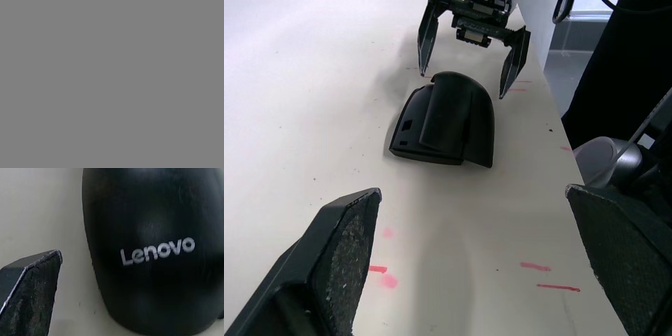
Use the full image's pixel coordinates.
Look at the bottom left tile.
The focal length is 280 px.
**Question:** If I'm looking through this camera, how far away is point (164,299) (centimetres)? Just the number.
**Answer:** 9.7

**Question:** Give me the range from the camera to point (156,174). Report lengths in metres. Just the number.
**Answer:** 0.104

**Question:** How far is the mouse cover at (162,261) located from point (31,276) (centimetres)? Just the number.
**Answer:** 4.4

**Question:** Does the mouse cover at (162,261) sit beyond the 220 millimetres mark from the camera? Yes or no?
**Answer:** No

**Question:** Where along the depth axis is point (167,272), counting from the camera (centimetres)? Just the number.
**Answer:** 9.6

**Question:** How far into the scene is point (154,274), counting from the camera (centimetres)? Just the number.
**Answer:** 9.6

